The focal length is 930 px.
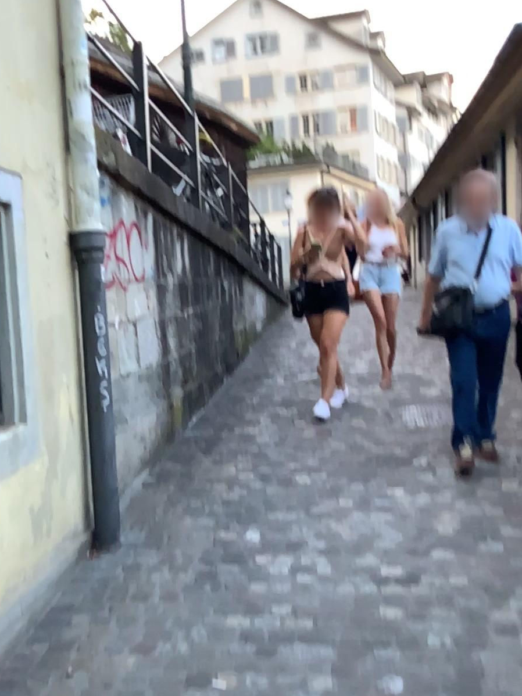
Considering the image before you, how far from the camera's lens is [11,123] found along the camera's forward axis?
10.9 ft

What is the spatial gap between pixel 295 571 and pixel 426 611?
58cm

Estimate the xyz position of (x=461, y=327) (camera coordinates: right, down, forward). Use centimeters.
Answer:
(106, -10, 494)

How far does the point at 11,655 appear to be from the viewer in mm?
2923

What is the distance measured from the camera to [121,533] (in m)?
4.07

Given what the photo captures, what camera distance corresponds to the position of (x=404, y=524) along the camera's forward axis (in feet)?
13.3

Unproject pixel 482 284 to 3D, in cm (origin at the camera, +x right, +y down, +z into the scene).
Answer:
(118, -34, 497)

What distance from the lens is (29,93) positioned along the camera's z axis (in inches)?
137

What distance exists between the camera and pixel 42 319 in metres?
3.59

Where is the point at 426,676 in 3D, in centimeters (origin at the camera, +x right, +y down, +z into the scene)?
(49, 97, 271)

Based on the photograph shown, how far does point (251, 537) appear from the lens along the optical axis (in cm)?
394

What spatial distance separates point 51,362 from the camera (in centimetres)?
365

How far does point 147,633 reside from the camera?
3040 mm
